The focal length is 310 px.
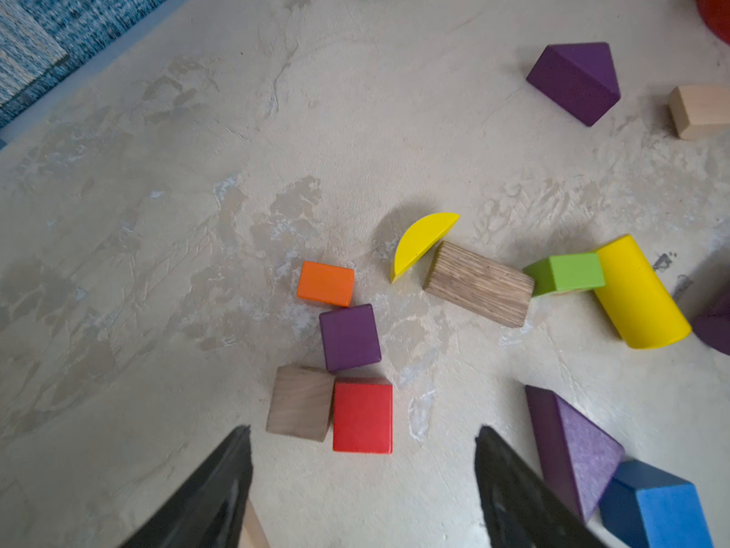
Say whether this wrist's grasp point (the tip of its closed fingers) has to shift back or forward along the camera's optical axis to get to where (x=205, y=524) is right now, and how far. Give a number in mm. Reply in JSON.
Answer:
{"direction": "back", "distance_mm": 27}

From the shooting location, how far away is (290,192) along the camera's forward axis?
0.659 ft

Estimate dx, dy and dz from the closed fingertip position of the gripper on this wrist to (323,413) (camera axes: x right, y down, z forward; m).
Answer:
(-0.020, 0.015, 0.055)

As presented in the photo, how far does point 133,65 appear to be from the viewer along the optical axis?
0.216 m

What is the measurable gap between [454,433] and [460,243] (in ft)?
0.348

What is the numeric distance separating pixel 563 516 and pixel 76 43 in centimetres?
39.5

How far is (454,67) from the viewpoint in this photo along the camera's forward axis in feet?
0.718

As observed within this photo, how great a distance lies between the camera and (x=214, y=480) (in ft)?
0.240

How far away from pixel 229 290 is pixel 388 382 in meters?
0.109

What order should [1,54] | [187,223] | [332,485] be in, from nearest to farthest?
[332,485], [187,223], [1,54]

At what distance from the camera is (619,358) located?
0.187 m

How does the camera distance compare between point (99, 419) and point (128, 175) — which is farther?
point (128, 175)

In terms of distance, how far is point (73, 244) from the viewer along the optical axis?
0.635 ft

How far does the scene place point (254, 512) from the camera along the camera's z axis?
0.556ft

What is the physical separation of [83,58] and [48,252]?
0.560ft

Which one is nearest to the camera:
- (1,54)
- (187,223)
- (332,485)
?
(332,485)

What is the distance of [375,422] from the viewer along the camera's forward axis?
0.151 m

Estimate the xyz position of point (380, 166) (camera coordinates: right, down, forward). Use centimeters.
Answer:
(1.0, -6.8, 20.5)

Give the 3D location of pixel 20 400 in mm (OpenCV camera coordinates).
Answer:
(-199, 68, 177)

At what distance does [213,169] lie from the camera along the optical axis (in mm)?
203

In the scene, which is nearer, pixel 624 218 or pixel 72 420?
pixel 72 420

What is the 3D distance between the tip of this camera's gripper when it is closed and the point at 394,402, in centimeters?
8.9

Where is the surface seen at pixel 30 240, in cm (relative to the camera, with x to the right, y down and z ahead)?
(-21.4, -2.0, 19.3)

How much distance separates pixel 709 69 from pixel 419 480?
13.22 inches

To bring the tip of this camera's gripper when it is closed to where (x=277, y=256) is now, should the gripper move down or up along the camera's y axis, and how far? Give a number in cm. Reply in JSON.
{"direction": "up", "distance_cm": 5.9}

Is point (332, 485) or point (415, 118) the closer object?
point (332, 485)

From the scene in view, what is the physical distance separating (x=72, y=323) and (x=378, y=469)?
0.199 metres
